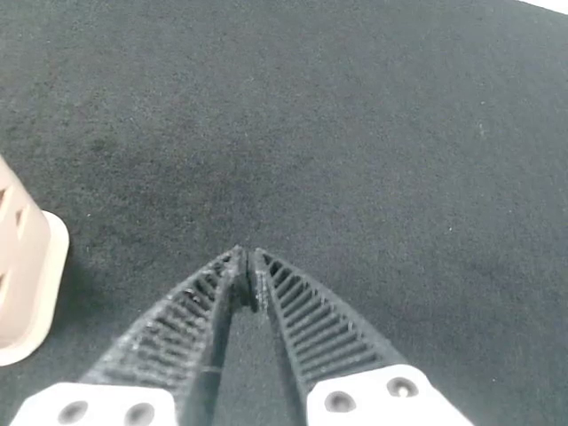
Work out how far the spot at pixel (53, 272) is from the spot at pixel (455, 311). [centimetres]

They're about 20cm apart.

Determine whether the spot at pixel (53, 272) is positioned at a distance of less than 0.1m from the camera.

no

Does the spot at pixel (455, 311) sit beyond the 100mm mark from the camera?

yes

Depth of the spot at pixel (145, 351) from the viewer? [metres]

It's 0.09m away.

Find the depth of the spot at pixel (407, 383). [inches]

Close to 3in.

